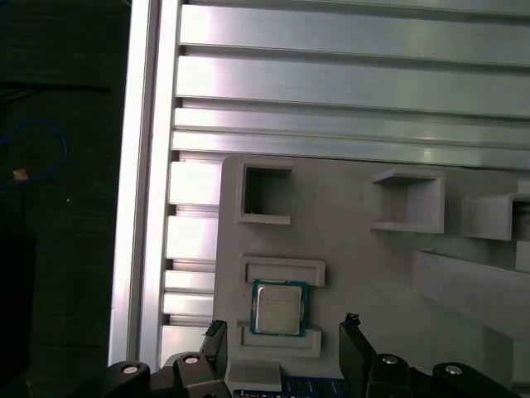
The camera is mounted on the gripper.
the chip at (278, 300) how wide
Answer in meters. 0.036m
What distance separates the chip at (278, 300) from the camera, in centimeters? 21.9cm
